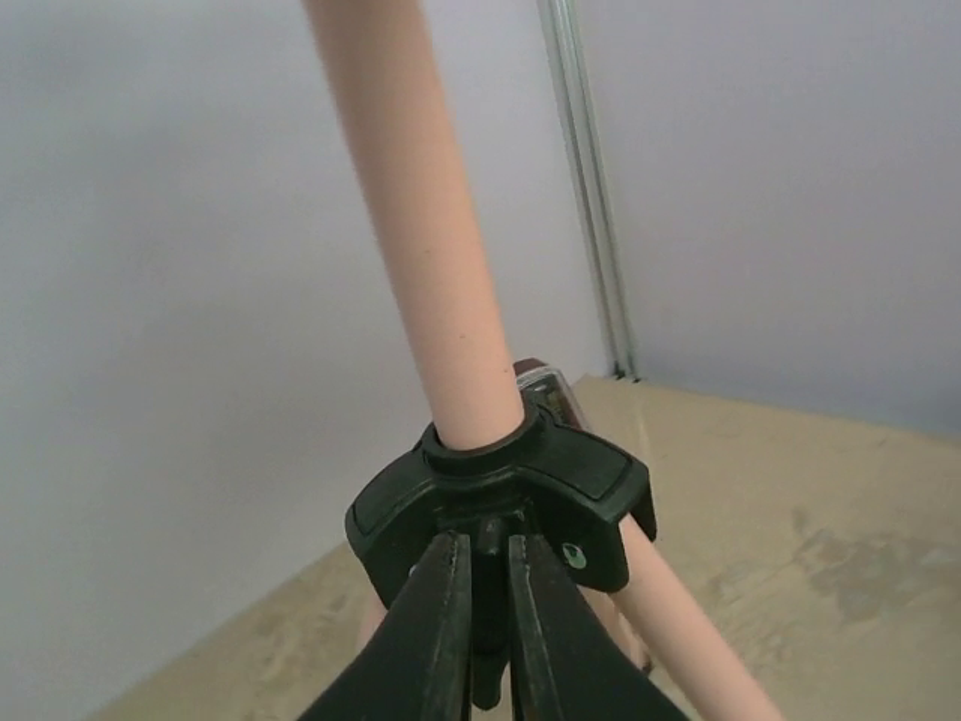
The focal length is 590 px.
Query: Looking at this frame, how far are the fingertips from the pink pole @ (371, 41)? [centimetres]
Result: 8.6 cm.
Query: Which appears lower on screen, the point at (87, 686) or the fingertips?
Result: The point at (87, 686).
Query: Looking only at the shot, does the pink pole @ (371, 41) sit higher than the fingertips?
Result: Yes.
